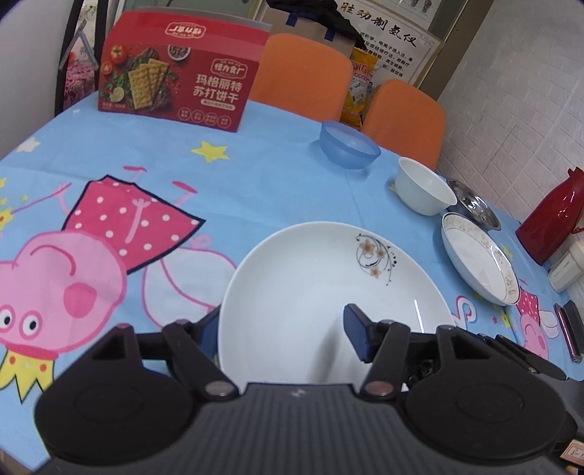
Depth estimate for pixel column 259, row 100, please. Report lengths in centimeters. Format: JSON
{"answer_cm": 81.3}
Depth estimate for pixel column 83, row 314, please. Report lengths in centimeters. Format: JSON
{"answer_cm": 12.6}
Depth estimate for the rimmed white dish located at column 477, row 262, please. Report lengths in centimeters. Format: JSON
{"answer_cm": 36.2}
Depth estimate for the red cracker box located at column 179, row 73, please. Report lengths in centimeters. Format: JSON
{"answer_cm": 27.5}
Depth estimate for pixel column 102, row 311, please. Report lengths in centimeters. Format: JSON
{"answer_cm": 13.4}
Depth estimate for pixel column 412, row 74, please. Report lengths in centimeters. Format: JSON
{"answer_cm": 116.2}
